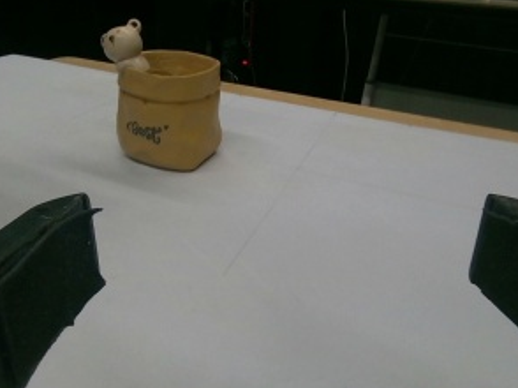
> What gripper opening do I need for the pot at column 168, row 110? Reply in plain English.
Side to side, the width of the pot at column 168, row 110 is about 76 millimetres.
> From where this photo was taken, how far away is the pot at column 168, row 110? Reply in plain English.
Judging by eye, the pot at column 168, row 110 is 276 millimetres from the camera.
